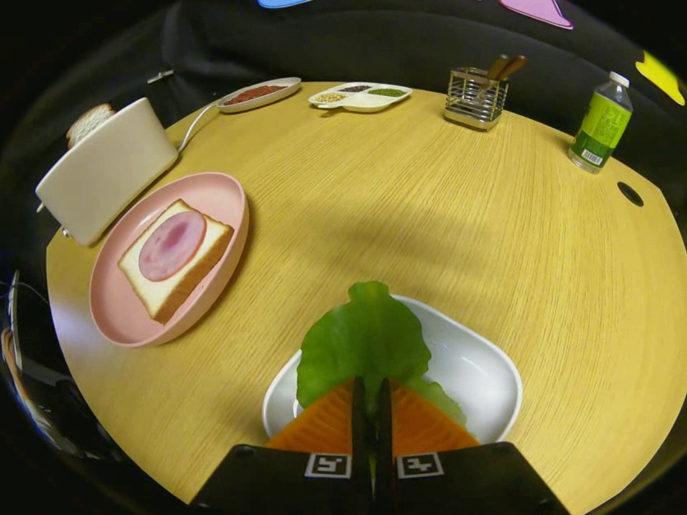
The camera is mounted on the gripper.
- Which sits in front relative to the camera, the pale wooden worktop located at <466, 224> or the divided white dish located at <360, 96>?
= pale wooden worktop
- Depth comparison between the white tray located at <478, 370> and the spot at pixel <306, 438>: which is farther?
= white tray located at <478, 370>
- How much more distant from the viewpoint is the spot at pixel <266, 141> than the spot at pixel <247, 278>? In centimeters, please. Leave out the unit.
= 13.8
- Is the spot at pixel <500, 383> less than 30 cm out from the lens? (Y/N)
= Y
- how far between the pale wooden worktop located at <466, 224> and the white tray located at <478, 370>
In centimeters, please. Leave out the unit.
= 13.4
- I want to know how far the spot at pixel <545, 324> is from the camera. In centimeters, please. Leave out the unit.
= 14.7
